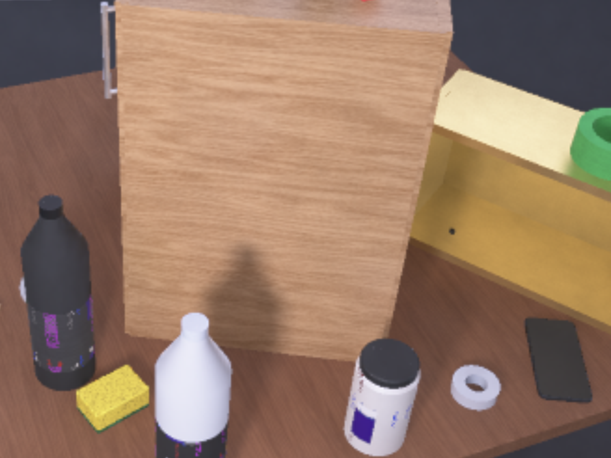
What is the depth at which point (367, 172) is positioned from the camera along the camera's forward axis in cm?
128.8

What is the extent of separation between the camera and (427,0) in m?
1.210

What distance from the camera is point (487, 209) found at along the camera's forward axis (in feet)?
5.872

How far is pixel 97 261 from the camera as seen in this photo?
162.3 centimetres

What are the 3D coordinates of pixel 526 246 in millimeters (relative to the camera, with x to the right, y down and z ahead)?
(359, 29, 1726)

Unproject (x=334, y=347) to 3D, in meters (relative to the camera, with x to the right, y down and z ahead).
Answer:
(0.040, 0.172, 1.500)

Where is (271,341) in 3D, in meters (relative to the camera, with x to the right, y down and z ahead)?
(-0.051, 0.165, 1.500)

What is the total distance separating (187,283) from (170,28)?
1.339ft

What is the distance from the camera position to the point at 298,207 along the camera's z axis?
1331 millimetres

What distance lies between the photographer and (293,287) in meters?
1.426

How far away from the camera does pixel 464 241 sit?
1722mm

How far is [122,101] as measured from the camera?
4.067 ft

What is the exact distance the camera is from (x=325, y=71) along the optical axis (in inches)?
47.04

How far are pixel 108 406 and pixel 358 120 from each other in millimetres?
509
